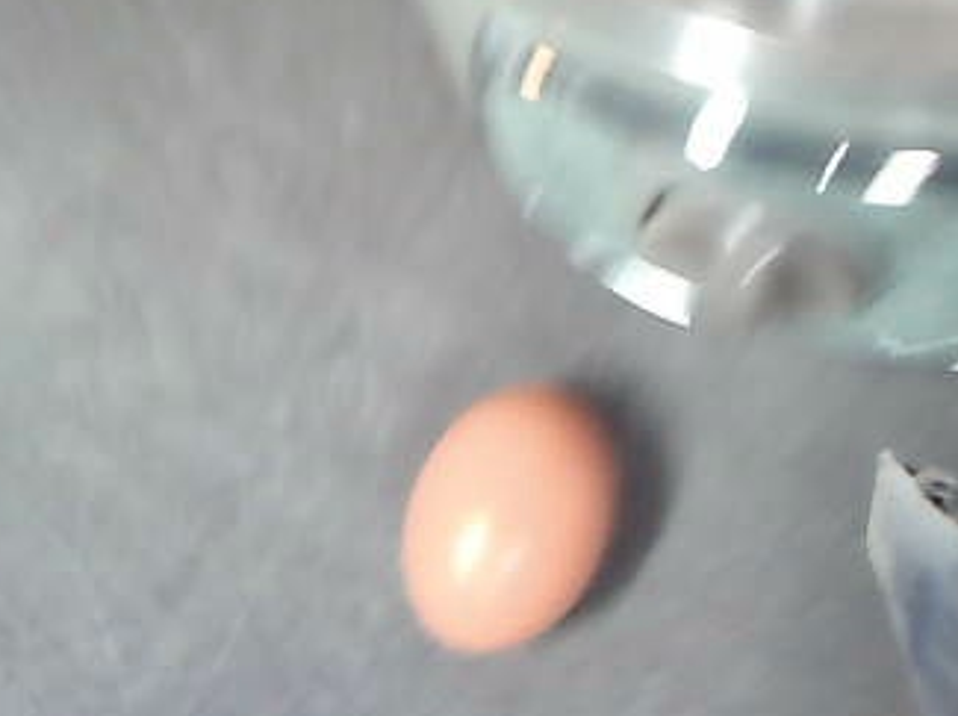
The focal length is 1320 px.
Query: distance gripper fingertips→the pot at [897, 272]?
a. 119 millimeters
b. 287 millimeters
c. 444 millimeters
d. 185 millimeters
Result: a.
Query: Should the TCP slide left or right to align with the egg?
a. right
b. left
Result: a.
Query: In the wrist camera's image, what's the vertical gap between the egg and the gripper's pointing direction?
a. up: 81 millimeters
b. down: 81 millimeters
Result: b.
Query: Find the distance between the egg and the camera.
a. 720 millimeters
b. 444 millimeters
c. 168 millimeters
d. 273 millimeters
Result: d.
